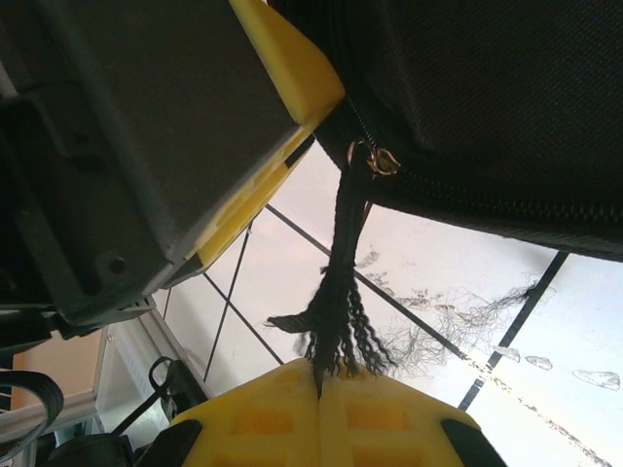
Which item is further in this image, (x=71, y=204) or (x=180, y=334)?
(x=180, y=334)

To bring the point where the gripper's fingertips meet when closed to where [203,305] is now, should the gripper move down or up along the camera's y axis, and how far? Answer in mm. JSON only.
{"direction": "down", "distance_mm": 31}

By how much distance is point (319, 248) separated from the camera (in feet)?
0.853

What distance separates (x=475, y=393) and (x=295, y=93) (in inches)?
6.90

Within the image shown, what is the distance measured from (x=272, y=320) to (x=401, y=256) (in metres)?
0.120

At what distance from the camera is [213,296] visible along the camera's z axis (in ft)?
1.175

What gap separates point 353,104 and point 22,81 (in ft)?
0.268

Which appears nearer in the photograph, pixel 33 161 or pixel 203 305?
pixel 33 161

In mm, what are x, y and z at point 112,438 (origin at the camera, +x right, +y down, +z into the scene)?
(-162, 164, 310)

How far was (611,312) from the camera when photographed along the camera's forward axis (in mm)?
149

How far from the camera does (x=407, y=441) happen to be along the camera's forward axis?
2.25 inches

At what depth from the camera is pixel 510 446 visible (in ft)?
0.583

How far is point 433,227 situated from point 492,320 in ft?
0.176

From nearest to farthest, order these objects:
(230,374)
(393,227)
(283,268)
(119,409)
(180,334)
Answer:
(393,227)
(283,268)
(230,374)
(180,334)
(119,409)

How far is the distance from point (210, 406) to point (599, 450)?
16.9 centimetres

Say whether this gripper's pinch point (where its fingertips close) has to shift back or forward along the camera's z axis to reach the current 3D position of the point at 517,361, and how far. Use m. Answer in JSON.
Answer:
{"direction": "forward", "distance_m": 0.081}

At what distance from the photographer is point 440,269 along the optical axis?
7.84 inches

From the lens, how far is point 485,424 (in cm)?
18.6

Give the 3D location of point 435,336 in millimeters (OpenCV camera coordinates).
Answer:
(66, 52, 202)

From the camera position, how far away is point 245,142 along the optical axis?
0.242 feet

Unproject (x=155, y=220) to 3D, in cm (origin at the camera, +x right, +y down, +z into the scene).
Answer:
(-2.9, -0.3, 7.0)

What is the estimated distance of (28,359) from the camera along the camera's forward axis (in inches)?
21.09

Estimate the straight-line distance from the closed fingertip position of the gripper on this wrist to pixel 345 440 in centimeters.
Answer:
3.6

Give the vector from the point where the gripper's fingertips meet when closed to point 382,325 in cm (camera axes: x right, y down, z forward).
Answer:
(4.0, 1.7, 13.3)

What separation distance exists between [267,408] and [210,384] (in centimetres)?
33.1

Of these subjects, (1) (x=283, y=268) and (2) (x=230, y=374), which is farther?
(2) (x=230, y=374)

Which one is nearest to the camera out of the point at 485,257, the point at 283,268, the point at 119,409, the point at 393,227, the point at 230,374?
the point at 485,257
